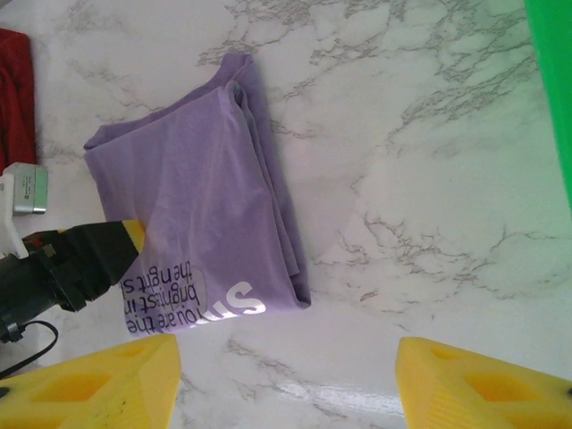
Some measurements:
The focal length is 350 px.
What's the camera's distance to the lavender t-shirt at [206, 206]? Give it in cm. Around 30.8 centimetres
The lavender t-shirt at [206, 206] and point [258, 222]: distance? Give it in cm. Around 5.6 centimetres
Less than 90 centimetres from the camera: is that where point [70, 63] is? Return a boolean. True
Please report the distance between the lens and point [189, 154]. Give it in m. Around 0.321 metres
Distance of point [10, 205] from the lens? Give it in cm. Around 27.9 centimetres
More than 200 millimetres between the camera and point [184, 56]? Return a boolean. True
